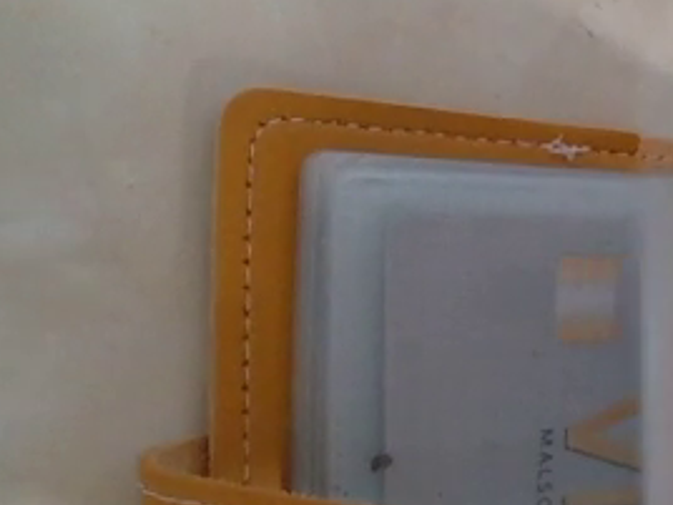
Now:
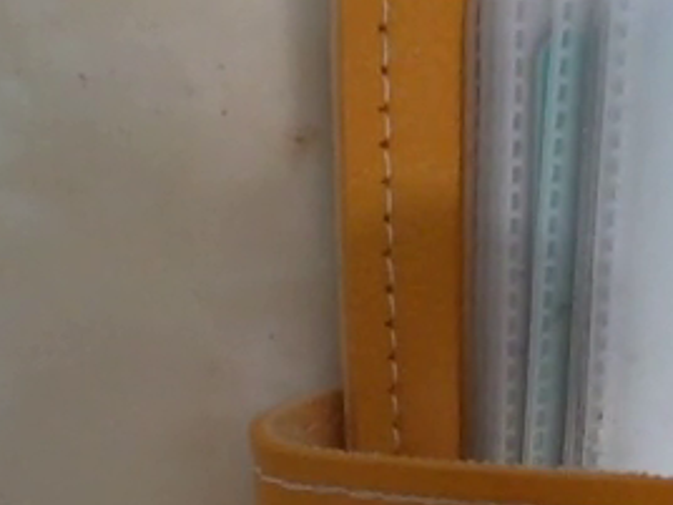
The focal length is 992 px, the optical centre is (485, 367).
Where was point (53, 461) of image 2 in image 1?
[100, 449]
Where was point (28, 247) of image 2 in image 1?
[90, 299]
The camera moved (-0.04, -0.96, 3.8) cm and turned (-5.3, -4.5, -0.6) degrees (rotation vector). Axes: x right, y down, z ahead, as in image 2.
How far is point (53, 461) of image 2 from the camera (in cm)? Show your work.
Match in image 1: (100, 449)
Lens distortion: small
Without the rotation = (100, 449) rotated by (5.3, 4.5, 0.6) degrees = (188, 353)
Parallax in x = 188 - 53 = 135 px
Pixels from centre = 188 - 485 = -297 px
Depth = (focal length × move right - pixels from centre × move ahead) / parallax = (992 × (-0.04) - (-297) × 3.8) / 135 = (-39.68 - (-1128.6)) / 135 = 1088.92 / 135 = 8.1 cm
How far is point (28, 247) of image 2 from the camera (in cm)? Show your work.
Match in image 1: (90, 299)
Lens distortion: small
Without the rotation = (90, 299) rotated by (5.3, 4.5, 0.6) degrees = (175, 205)
Parallax in x = 175 - 28 = 147 px
Pixels from centre = 175 - 485 = -310 px
Depth = (focal length × move right - pixels from centre × move ahead) / parallax = (992 × (-0.04) - (-310) × 3.8) / 147 = (-39.68 - (-1178)) / 147 = 1138.32 / 147 = 7.7 cm
